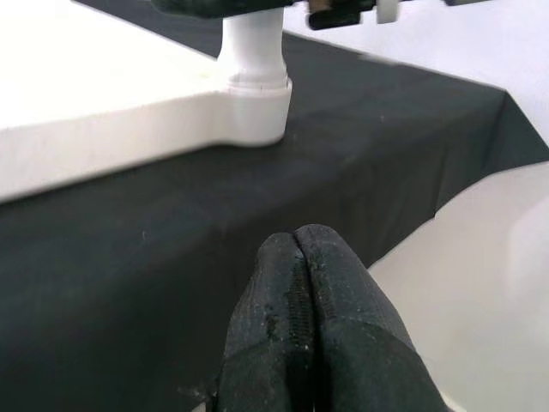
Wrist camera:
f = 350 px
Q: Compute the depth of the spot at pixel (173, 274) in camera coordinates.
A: Approx. 196 mm
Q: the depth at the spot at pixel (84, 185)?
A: Approx. 231 mm
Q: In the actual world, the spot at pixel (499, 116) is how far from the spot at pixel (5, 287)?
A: Approx. 542 mm
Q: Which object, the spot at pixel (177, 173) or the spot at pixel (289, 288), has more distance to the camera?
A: The spot at pixel (177, 173)
